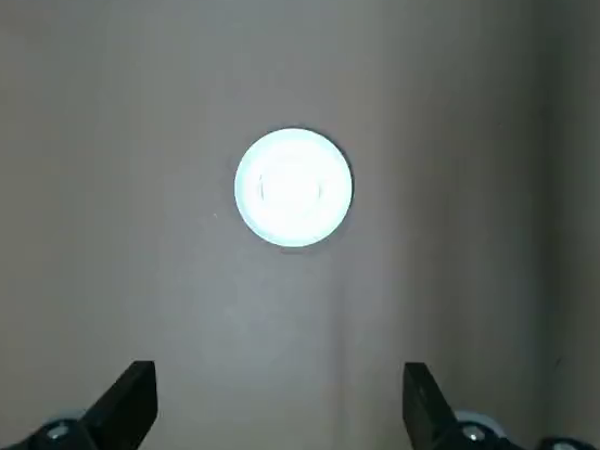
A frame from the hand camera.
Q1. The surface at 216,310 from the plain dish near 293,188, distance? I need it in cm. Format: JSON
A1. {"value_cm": 24.3}

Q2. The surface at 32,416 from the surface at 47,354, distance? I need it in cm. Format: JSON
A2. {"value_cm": 12.1}

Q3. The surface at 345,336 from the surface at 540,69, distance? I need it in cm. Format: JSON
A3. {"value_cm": 52.0}

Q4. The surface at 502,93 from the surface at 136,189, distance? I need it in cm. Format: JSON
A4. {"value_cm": 60.8}

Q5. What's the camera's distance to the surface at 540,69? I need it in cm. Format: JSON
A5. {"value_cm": 64.4}

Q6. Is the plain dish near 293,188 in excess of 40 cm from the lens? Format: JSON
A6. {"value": true}

